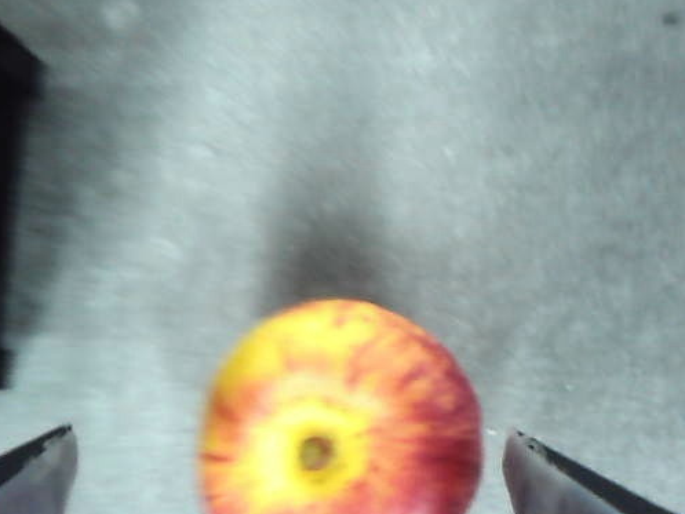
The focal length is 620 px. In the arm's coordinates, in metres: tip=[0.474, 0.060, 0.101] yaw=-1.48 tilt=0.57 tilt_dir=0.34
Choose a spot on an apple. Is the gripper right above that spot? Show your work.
Apple: pixel (338, 451)
Going straight down, the gripper lands at: (319, 467)
Offset right in the picture ≈ 0.003 m
Offset up in the picture ≈ 0.004 m
Picture right, in the arm's axes = (cos(yaw), sin(yaw)) = (cos(-1.48), sin(-1.48)) = (0.091, -0.996)
Picture up, in the arm's axes = (-sin(yaw), cos(yaw)) = (0.996, 0.091)
Move = offset right * picture right + offset up * picture up = 0.003 * (0.091, -0.996) + 0.004 * (0.996, 0.091) = (0.004, -0.003) m
Target = tip + move = (0.474, 0.060) + (0.004, -0.003) = (0.478, 0.057) m
Length of the move = sqrt(0.004^2 + (-0.003)^2) = 0.005 m
Lined up (within 0.02 m)? 0.005 < 0.02, so yes
